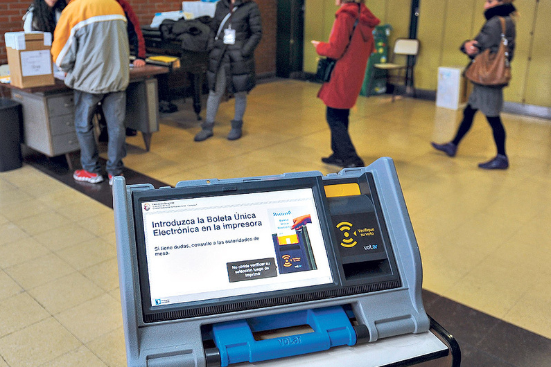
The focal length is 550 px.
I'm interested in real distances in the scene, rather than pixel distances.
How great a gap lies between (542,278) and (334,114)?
2095 mm

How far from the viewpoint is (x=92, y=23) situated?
151 inches

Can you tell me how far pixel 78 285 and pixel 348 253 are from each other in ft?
6.76

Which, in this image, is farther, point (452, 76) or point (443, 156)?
point (452, 76)

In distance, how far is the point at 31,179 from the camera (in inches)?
177

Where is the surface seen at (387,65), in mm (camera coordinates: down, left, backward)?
(-1649, -1554, -7766)

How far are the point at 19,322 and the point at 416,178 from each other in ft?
10.7

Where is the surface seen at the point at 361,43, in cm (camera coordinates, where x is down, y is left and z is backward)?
(-112, -68, -441)

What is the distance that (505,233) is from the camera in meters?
3.74

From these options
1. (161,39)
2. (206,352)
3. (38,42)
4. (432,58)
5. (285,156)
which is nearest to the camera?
(206,352)

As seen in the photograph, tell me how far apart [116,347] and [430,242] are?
6.75ft

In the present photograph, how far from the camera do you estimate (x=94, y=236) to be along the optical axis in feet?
11.6

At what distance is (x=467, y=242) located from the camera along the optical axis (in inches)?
142

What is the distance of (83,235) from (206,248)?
248 cm

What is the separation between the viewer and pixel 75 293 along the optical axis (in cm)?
292

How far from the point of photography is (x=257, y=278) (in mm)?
1331

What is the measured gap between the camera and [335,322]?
1332 mm

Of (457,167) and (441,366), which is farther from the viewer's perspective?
(457,167)

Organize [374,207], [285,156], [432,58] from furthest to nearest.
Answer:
[432,58], [285,156], [374,207]

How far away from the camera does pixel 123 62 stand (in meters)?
4.10

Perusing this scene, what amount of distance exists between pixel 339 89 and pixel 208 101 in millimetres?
1708

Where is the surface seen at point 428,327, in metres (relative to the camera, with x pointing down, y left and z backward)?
(0.36, -0.38, -1.41)

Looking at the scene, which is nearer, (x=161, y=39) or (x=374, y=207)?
(x=374, y=207)
